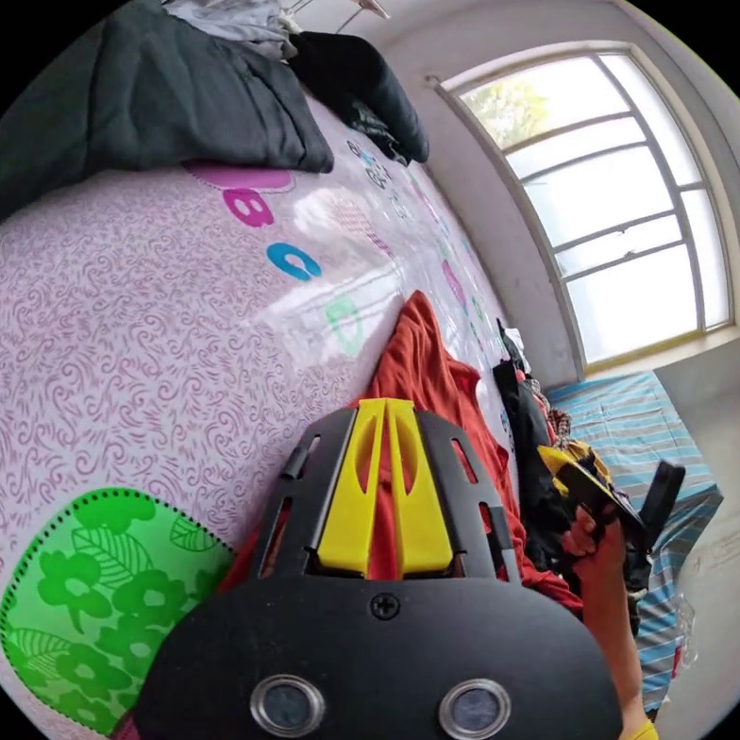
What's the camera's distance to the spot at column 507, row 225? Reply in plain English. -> The z-distance from the camera to the spot at column 507, row 225 is 194.1 cm.
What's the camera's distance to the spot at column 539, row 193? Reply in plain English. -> The z-distance from the camera to the spot at column 539, row 193 is 188.5 cm.
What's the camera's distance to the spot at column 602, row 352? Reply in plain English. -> The z-distance from the camera to the spot at column 602, row 352 is 231.5 cm.
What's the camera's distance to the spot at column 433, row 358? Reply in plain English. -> The z-distance from the camera to the spot at column 433, row 358 is 35.0 cm.
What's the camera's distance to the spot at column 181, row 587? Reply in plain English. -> The z-distance from the camera to the spot at column 181, row 587 is 7.9 cm.
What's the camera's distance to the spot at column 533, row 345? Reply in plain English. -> The z-distance from the camera to the spot at column 533, row 345 is 236.6 cm.
